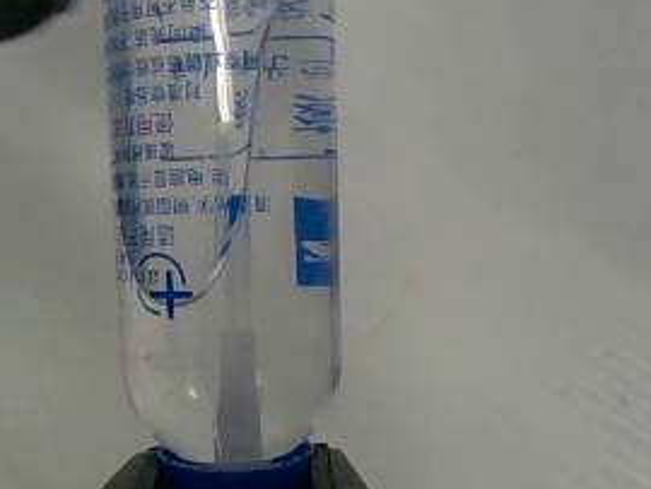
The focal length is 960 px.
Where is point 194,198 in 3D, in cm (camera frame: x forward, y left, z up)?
(12.3, 1.7, 0.6)

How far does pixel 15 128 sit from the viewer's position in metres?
0.40

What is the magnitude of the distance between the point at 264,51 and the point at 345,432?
0.746 ft

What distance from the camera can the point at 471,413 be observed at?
316 mm

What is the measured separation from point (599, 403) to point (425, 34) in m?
0.13

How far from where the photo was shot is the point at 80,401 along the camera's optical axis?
1.239 feet

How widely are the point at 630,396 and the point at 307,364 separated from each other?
7.61 inches

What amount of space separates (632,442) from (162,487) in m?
0.20

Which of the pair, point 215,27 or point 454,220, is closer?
point 215,27

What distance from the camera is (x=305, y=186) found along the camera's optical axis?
0.13 meters

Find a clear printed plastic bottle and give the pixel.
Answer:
[215,121]

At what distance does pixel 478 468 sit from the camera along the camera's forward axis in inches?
12.35

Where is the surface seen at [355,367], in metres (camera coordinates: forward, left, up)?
(0.332, -0.010, -0.043)

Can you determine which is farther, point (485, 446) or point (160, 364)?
point (485, 446)

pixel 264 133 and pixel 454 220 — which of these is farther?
pixel 454 220

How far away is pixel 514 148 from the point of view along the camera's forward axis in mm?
315

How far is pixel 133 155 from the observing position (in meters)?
0.12

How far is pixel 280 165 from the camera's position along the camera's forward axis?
0.415ft
